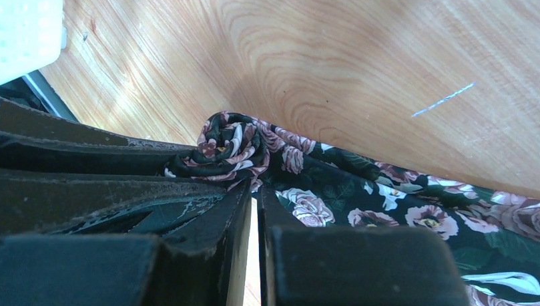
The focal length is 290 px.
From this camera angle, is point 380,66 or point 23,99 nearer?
point 380,66

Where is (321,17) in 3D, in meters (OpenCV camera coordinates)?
(0.021, -0.056, 0.119)

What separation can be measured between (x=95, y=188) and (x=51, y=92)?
0.236 m

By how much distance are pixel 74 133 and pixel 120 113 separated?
0.141 meters

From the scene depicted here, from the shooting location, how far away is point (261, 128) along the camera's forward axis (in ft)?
0.482

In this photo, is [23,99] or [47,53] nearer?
[47,53]

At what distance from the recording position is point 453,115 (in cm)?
10.9

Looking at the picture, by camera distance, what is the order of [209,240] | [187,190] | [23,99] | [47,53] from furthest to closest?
[23,99], [47,53], [187,190], [209,240]

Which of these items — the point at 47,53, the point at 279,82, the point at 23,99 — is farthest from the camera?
the point at 23,99

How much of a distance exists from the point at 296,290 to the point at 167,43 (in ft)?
0.545

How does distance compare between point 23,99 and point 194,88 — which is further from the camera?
point 23,99

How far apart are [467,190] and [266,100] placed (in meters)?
0.095

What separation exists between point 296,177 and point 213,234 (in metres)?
0.070

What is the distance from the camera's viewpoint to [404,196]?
0.118m

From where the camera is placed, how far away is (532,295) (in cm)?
10.6

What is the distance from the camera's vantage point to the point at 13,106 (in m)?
0.072

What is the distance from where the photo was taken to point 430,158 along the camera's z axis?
0.389 feet

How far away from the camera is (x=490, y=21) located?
0.095 m

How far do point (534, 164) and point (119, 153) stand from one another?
142mm

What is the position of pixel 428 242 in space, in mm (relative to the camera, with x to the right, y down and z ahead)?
(18, 10, 33)

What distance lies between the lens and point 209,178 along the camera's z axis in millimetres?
117

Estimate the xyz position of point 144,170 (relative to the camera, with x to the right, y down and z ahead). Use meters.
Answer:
(-0.043, 0.006, 0.098)

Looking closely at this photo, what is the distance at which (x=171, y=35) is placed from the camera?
6.28 inches
